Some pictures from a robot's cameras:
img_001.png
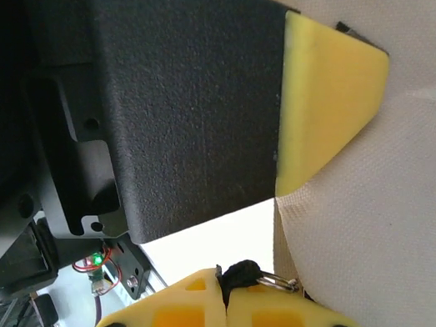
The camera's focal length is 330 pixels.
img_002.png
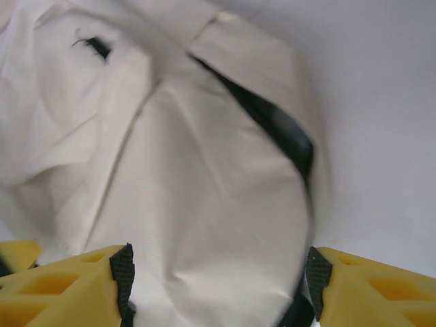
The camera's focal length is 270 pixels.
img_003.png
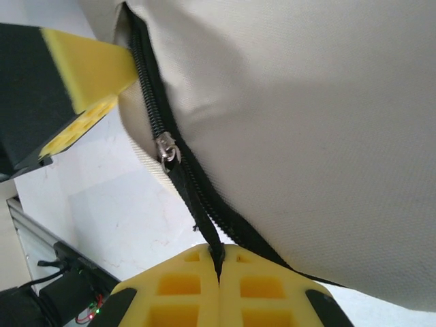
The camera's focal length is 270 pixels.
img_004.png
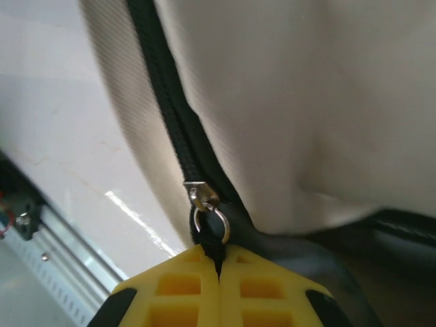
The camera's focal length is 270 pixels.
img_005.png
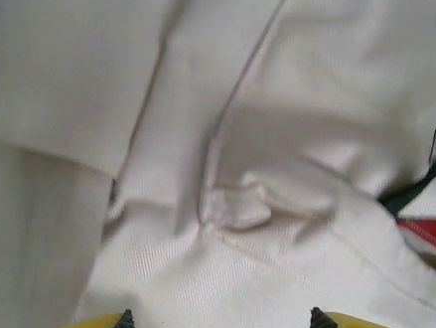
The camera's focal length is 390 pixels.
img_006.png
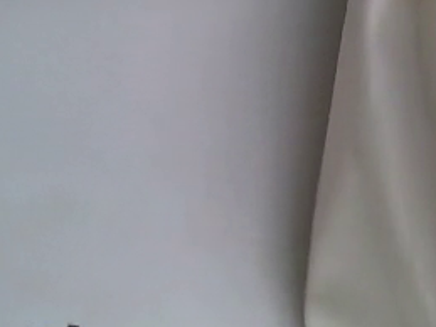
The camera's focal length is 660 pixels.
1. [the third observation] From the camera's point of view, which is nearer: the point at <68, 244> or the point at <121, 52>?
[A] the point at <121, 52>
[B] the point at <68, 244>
A
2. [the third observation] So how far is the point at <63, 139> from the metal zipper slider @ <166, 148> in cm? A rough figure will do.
5 cm
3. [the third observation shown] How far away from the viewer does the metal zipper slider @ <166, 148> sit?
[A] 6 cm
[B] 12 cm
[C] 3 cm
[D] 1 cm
B
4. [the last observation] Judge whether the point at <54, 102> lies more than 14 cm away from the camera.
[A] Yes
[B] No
A
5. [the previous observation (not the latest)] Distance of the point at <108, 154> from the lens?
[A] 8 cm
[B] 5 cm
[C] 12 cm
C
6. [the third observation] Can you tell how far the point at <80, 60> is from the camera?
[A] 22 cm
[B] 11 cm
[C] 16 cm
B
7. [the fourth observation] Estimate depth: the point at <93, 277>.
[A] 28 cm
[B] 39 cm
A
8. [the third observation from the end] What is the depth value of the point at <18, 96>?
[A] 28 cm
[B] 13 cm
A
